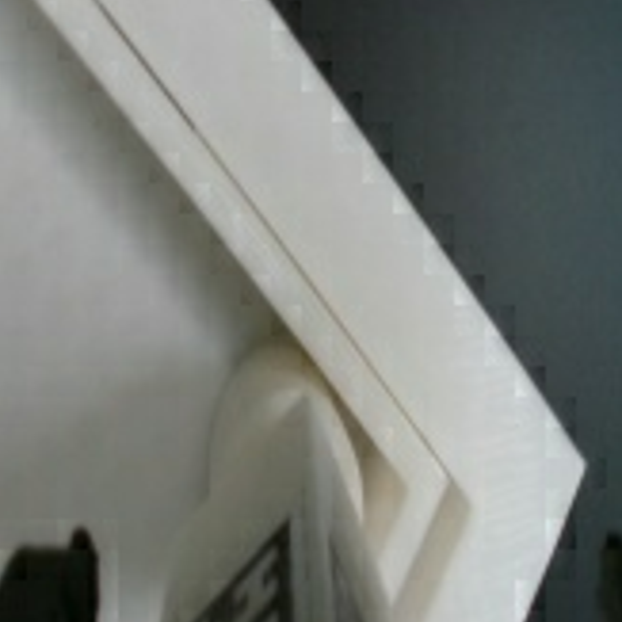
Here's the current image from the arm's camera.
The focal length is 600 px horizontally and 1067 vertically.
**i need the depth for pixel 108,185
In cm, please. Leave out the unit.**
14.0

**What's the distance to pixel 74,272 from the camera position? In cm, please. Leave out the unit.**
14.1

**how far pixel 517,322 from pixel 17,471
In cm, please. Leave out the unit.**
12.7

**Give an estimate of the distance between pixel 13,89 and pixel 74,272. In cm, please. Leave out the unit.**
2.7

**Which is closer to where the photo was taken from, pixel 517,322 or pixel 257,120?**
pixel 257,120

